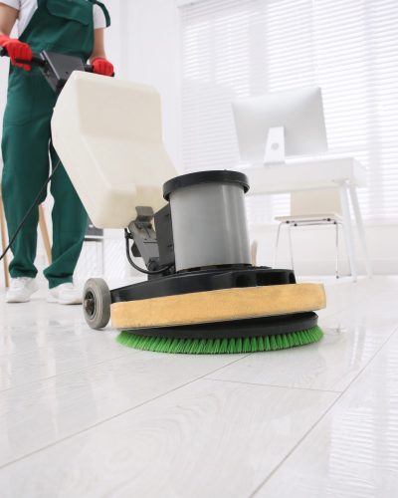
Q: Quick check: width of the white sneaker @ x=65, y=295?
A: 0.3 ft
Q: What's the range from the camera to the computer monitor?
A: 12.8 ft
Q: Find the distance between the floor polishing machine and the camera.
A: 7.0 ft
Q: The white sneaker @ x=65, y=295 or the monitor stand: which one is farther away from the camera?
A: the monitor stand
Q: Could a parallel gripper set to 0.8 ft close around the floor polishing machine?
A: no
